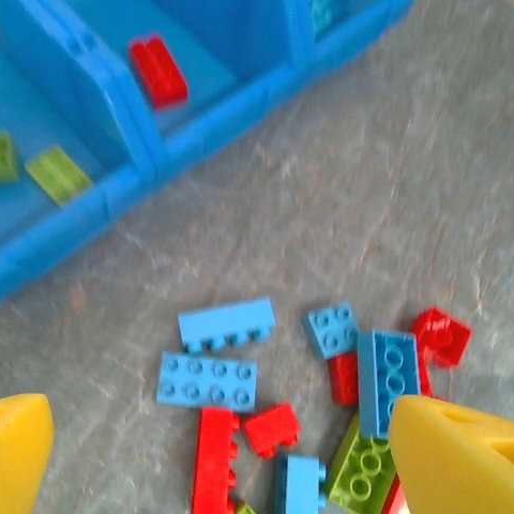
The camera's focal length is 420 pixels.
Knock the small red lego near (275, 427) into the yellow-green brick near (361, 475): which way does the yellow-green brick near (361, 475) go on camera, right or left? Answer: Right
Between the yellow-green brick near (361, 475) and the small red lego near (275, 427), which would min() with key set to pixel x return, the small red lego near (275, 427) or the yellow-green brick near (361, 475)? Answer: The small red lego
